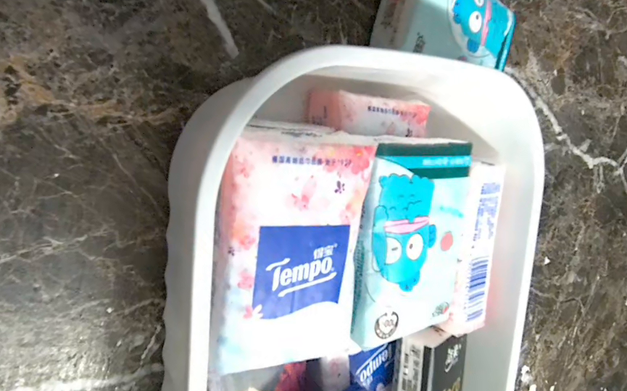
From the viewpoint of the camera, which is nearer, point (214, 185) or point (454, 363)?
point (214, 185)

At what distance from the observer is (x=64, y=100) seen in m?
0.167

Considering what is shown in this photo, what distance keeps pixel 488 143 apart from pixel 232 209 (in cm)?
12.8

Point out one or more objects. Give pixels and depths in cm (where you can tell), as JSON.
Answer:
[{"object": "white box", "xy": [184, 294]}, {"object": "white-pink Tempo pack", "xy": [293, 256], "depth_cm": 15.5}, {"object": "teal cartoon pack", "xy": [443, 9], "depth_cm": 21.5}]

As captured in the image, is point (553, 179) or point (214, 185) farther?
point (553, 179)

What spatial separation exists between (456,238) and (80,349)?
0.153 metres

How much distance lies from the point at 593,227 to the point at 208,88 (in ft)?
1.080

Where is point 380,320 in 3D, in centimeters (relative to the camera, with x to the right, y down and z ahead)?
(2.5, 4.3, 18.3)

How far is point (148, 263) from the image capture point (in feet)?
0.638

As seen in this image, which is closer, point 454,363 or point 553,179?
point 454,363

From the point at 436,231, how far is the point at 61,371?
0.494 ft

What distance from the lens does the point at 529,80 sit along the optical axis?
0.307 meters

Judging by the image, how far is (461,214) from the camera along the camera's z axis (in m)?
0.199

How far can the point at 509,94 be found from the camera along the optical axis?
0.647 feet

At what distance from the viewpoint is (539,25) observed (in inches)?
11.87

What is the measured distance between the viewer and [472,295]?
22.5 cm

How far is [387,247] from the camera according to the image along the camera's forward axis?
7.00 inches

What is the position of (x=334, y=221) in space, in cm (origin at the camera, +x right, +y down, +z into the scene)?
(0.7, 0.8, 15.9)
